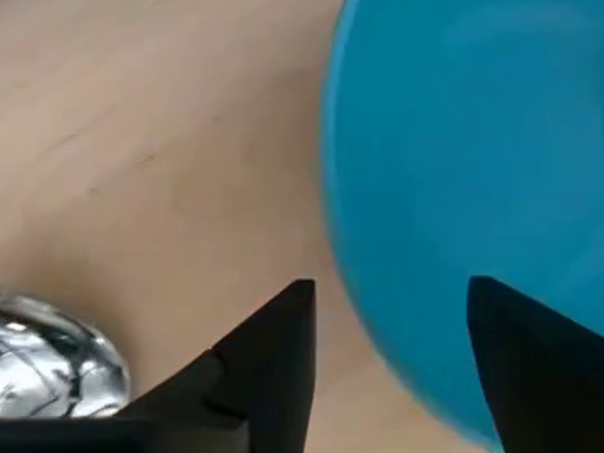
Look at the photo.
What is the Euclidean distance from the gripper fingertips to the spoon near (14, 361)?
92 mm.

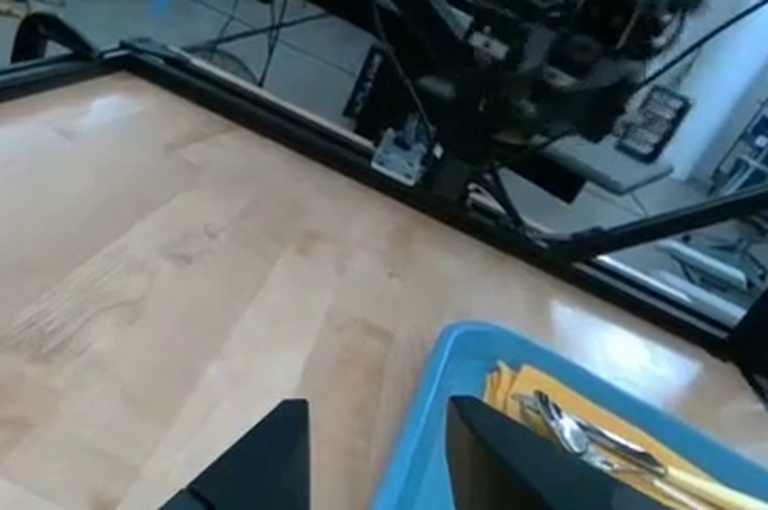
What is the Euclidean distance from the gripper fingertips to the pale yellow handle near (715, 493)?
422 mm.

